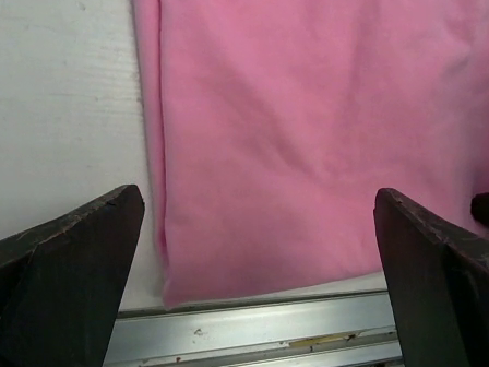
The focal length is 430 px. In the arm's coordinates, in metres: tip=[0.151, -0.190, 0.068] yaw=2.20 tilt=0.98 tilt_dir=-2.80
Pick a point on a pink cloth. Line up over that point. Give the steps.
Pink cloth: pixel (326, 36)
Going straight down, the gripper lands at: (222, 191)
Gap right in the image ≈ 0.053 m
Gap up in the image ≈ 0.075 m
Image right, in the arm's axes = (cos(yaw), sin(yaw)) = (cos(2.20), sin(2.20)) = (-0.589, 0.808)
Image up, in the arm's axes = (-sin(yaw), cos(yaw)) = (-0.808, -0.589)
Move = gap right * image right + gap up * image up = 0.053 * (-0.589, 0.808) + 0.075 * (-0.808, -0.589) = (-0.092, -0.001) m
New position = tip + move = (0.151, -0.190) + (-0.092, -0.001) = (0.059, -0.191) m
Distance to move = sqrt((-0.092)^2 + (-0.001)^2) = 0.092 m
Lined up before the move (within 0.02 m)? 0.092 >= 0.02, so no
